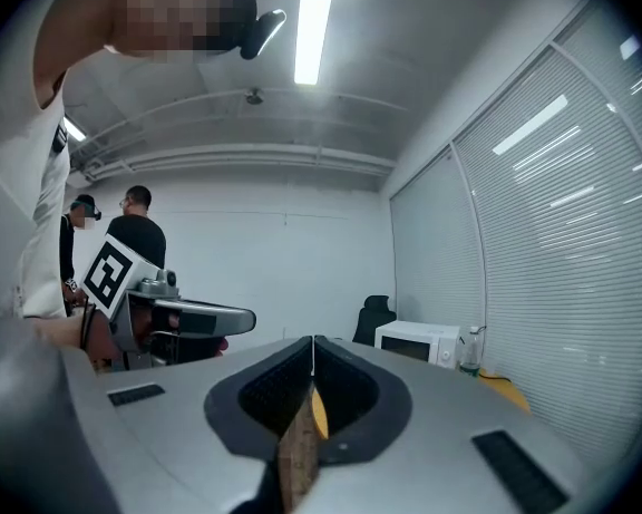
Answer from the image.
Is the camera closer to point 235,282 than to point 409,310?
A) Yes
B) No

B

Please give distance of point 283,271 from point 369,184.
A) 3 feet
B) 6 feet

B

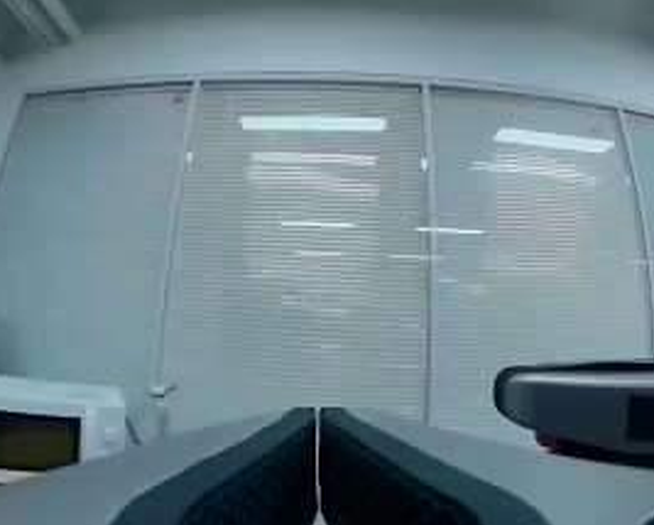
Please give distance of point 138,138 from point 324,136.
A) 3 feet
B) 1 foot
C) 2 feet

A

